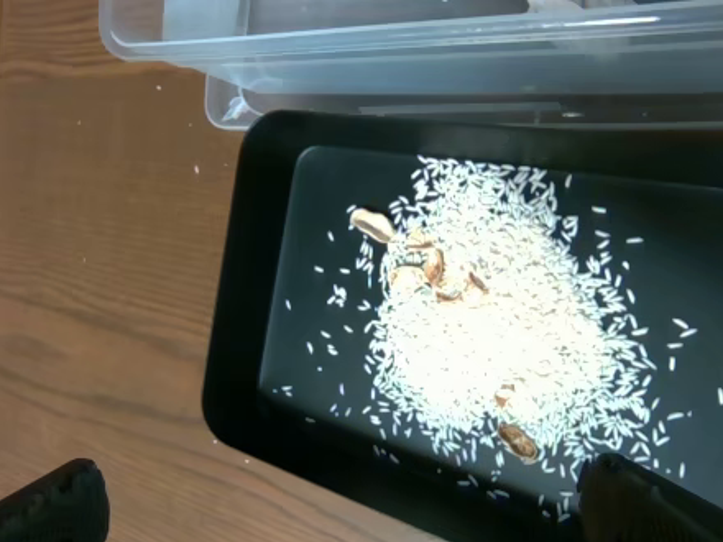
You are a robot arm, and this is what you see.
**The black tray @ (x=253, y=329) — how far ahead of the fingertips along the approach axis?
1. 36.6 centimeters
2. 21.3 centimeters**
2.

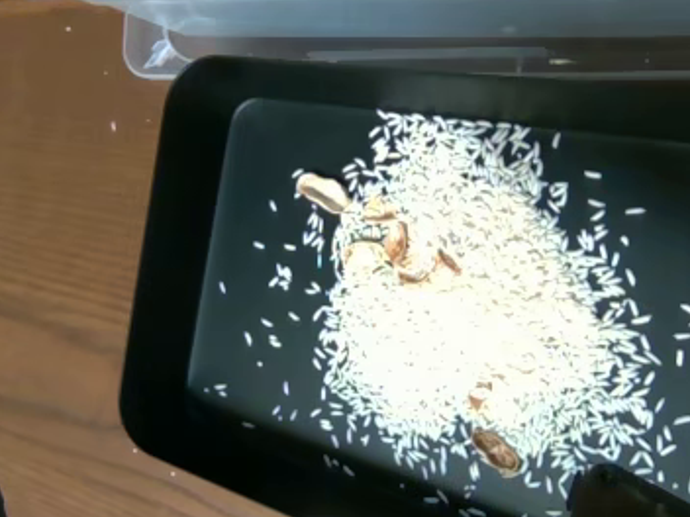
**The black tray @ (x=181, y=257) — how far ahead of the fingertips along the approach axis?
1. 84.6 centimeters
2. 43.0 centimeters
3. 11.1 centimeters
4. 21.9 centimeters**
4.

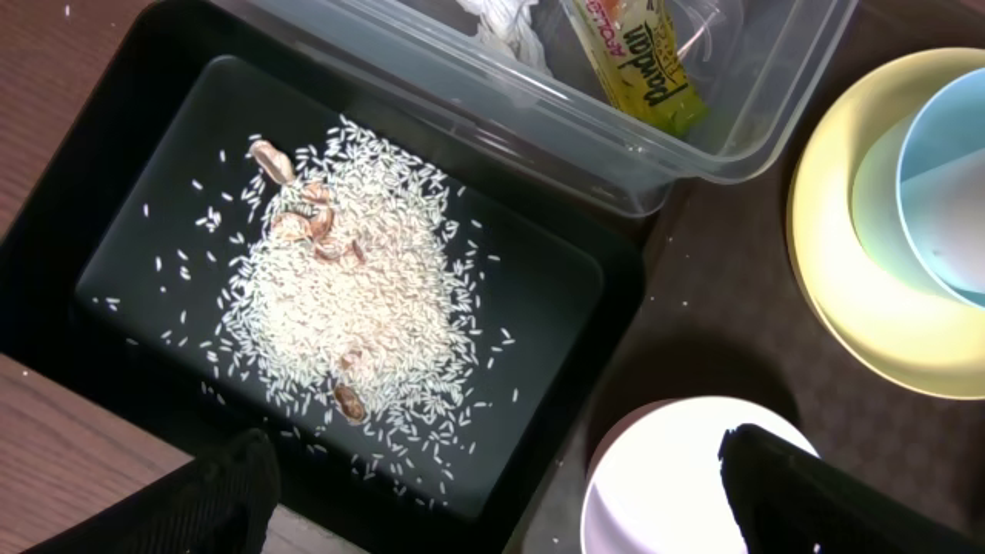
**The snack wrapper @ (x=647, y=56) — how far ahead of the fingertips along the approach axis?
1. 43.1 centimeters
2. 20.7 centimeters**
2.

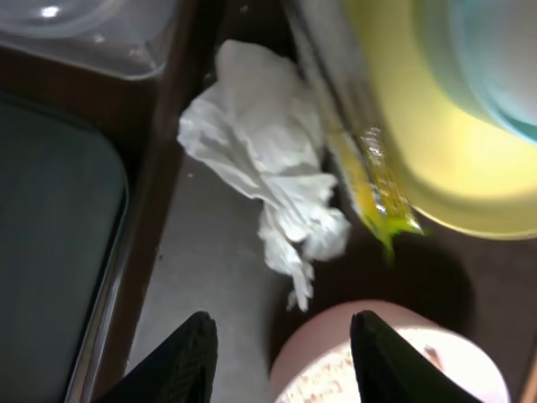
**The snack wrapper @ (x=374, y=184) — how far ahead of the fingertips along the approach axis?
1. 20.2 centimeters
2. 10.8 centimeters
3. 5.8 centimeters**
3.

